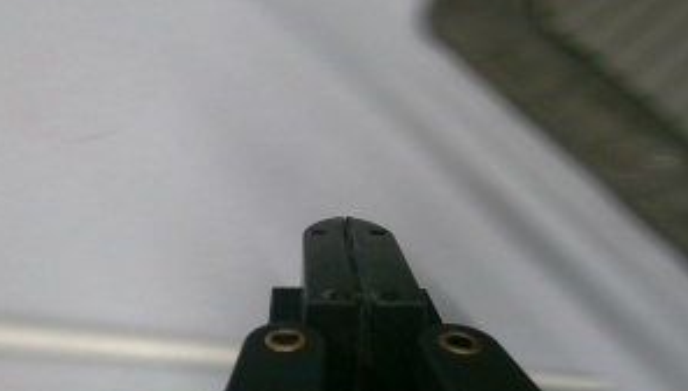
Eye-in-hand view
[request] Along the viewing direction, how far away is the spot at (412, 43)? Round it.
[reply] 16 centimetres
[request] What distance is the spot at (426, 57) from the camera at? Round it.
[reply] 16 centimetres
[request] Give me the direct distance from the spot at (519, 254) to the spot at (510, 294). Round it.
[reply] 1 centimetre
